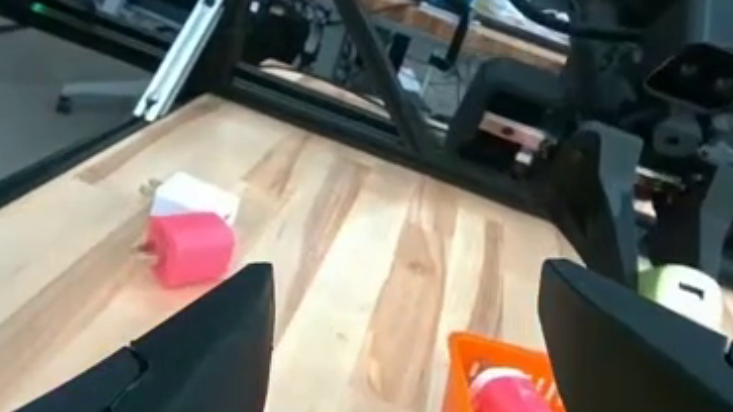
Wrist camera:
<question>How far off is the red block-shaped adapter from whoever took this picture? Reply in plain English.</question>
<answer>0.368 meters, roughly.</answer>
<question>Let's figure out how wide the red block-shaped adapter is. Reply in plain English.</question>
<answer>Somewhere near 0.046 meters.</answer>
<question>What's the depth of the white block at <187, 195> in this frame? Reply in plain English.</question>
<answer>It's roughly 0.423 meters from the lens.</answer>
